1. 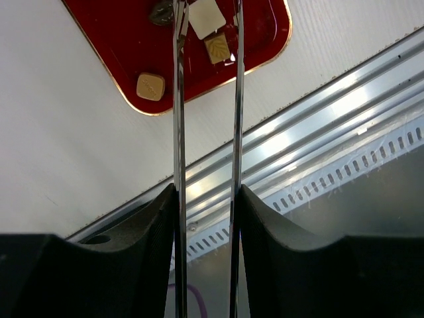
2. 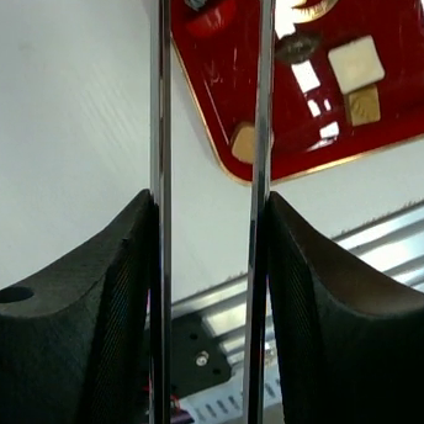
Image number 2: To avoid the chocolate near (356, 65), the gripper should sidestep left.
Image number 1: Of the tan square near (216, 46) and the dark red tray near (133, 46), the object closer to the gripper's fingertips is the tan square.
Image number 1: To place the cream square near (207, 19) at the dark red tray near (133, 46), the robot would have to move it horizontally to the left in the image.
